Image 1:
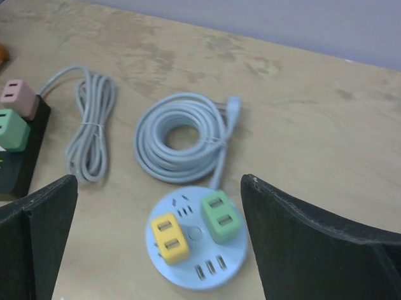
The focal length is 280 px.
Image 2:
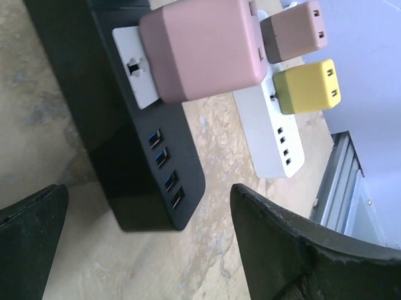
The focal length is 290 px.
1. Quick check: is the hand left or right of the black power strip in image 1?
right
